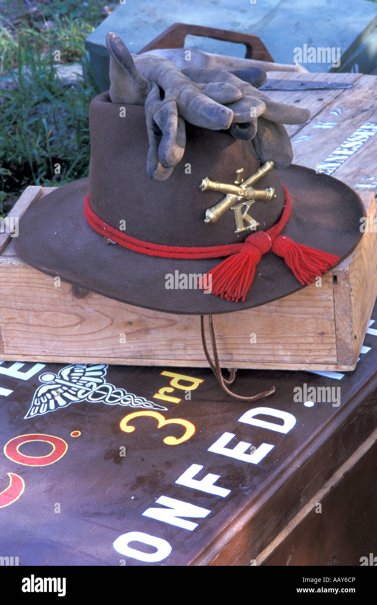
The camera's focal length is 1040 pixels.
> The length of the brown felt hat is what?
Approx. 33.4 centimeters.
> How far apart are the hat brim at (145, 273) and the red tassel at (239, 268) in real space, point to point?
Approx. 9.4 centimeters.
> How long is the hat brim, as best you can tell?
Approx. 34.5 centimeters.
